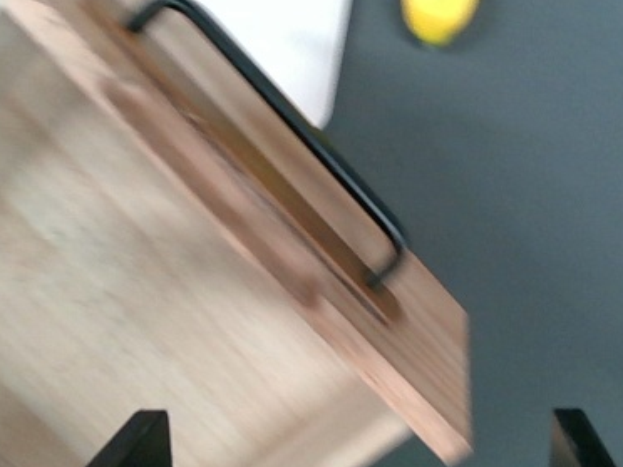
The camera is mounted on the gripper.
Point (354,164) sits 570 millimetres from the camera.
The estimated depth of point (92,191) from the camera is 353 millimetres.
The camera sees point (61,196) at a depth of 357 millimetres.
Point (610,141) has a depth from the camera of 510 millimetres.
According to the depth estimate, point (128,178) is 346 millimetres from the camera.
